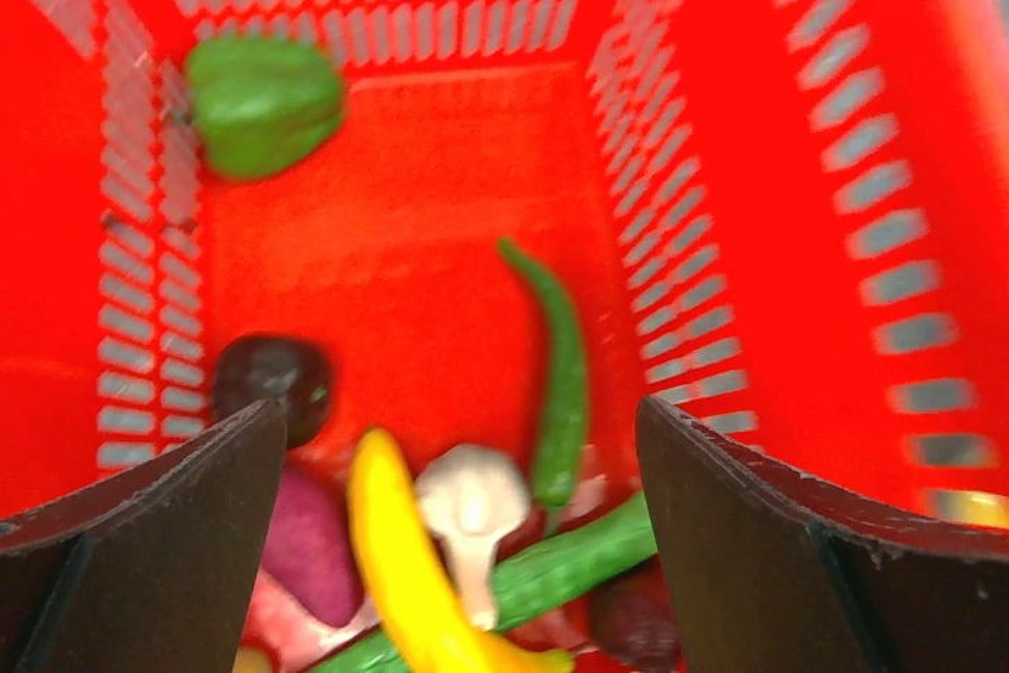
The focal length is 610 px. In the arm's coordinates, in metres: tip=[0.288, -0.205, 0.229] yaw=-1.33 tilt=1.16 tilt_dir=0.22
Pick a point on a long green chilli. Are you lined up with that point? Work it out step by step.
Long green chilli: pixel (559, 372)
Spot straight below the gripper: (446, 468)
Offset right in the image ≈ 0.063 m
Offset up in the image ≈ 0.052 m
Image right, in the arm's axes = (cos(yaw), sin(yaw)) = (cos(-1.33), sin(-1.33)) = (0.238, -0.971)
Image up, in the arm's axes = (-sin(yaw), cos(yaw)) = (0.971, 0.238)
Move = offset right · image right + offset up · image up = 0.063 · (0.238, -0.971) + 0.052 · (0.971, 0.238) = (0.065, -0.049) m
New position = tip + move = (0.288, -0.205) + (0.065, -0.049) = (0.353, -0.254) m
Distance to move = √(0.065² + (-0.049)²) = 0.081 m
Lined up (within 0.02 m)? 0.081 ≥ 0.02, so no
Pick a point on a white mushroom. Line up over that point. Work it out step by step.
White mushroom: pixel (474, 497)
Spot straight below the gripper: (446, 468)
Offset right in the image ≈ 0.015 m
Offset up in the image ≈ -0.015 m
Image right, in the arm's axes = (cos(yaw), sin(yaw)) = (cos(-1.33), sin(-1.33)) = (0.238, -0.971)
Image up, in the arm's axes = (-sin(yaw), cos(yaw)) = (0.971, 0.238)
Move = offset right · image right + offset up · image up = 0.015 · (0.238, -0.971) + (-0.015) · (0.971, 0.238) = (-0.011, -0.018) m
New position = tip + move = (0.288, -0.205) + (-0.011, -0.018) = (0.277, -0.223) m
Distance to move = √((-0.011)² + (-0.018)²) = 0.021 m
Lined up to begin with (within 0.02 m)? 0.021 ≥ 0.02, so no
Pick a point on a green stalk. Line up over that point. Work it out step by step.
Green stalk: pixel (564, 562)
Spot straight below the gripper: (446, 468)
Offset right in the image ≈ 0.060 m
Offset up in the image ≈ -0.049 m
Image right, in the arm's axes = (cos(yaw), sin(yaw)) = (cos(-1.33), sin(-1.33)) = (0.238, -0.971)
Image up, in the arm's axes = (-sin(yaw), cos(yaw)) = (0.971, 0.238)
Move = offset right · image right + offset up · image up = 0.060 · (0.238, -0.971) + (-0.049) · (0.971, 0.238) = (-0.033, -0.070) m
New position = tip + move = (0.288, -0.205) + (-0.033, -0.070) = (0.255, -0.275) m
Distance to move = √((-0.033)² + (-0.070)²) = 0.077 m
Lined up to begin with (within 0.02 m)? 0.077 ≥ 0.02, so no
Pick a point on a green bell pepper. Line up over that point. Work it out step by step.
Green bell pepper: pixel (264, 103)
Spot straight below the gripper: (446, 468)
Offset right in the image ≈ -0.101 m
Offset up in the image ≈ 0.195 m
Image right, in the arm's axes = (cos(yaw), sin(yaw)) = (cos(-1.33), sin(-1.33)) = (0.238, -0.971)
Image up, in the arm's axes = (-sin(yaw), cos(yaw)) = (0.971, 0.238)
Move = offset right · image right + offset up · image up = -0.101 · (0.238, -0.971) + 0.195 · (0.971, 0.238) = (0.165, 0.144) m
New position = tip + move = (0.288, -0.205) + (0.165, 0.144) = (0.453, -0.061) m
Distance to move = √(0.165² + 0.144²) = 0.219 m
Lined up to begin with (within 0.02 m)? 0.219 ≥ 0.02, so no
